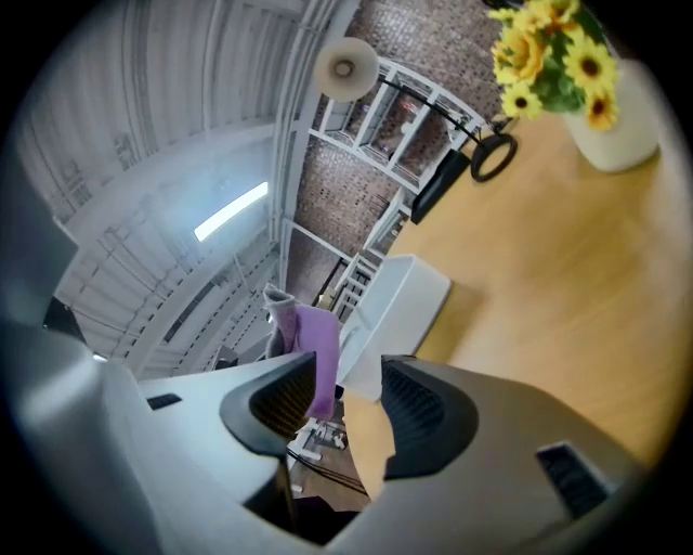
What's the camera's distance to the point at x=250, y=246? 3.60 meters
What is the distance between the camera and the point at x=275, y=151? 1.90 meters
Please tell me the depth of the point at x=248, y=173 as seen from the camera. 2.18 meters
Camera distance of the point at x=325, y=201? 2.88 meters
